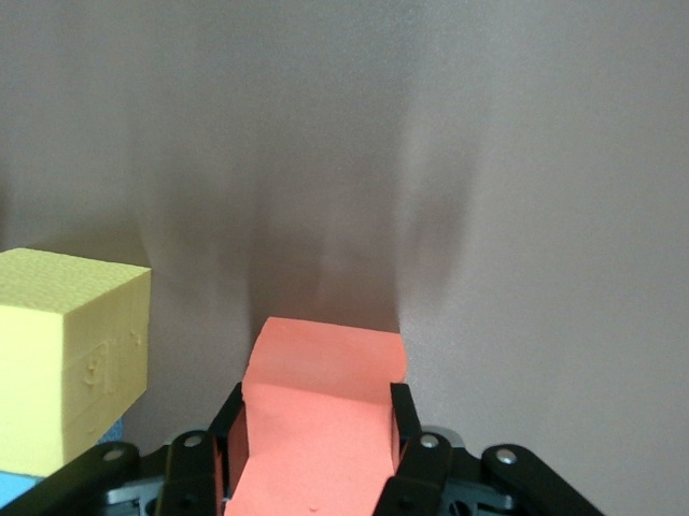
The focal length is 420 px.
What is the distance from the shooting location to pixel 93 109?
17.1 centimetres

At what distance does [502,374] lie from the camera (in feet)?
0.643

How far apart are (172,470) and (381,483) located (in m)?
0.079

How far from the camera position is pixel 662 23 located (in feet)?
0.525

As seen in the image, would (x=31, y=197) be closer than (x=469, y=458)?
No

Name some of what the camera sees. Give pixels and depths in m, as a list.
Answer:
- orange cube (319, 415): 0.142 m

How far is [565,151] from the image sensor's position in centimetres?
17.2

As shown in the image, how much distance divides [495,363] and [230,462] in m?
0.126

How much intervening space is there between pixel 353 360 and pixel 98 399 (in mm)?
99

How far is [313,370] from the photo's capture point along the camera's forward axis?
15.4cm

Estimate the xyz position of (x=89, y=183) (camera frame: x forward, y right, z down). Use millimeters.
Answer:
(178, -111, -34)

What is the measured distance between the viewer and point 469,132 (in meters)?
0.171

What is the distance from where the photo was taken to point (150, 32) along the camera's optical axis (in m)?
0.163

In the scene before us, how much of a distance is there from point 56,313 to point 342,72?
0.133 metres

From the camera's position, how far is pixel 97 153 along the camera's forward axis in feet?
0.574

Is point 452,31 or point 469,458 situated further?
point 452,31

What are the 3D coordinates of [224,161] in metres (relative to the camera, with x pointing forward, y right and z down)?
(0.175, -0.052, -0.042)

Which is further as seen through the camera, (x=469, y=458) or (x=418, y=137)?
(x=418, y=137)
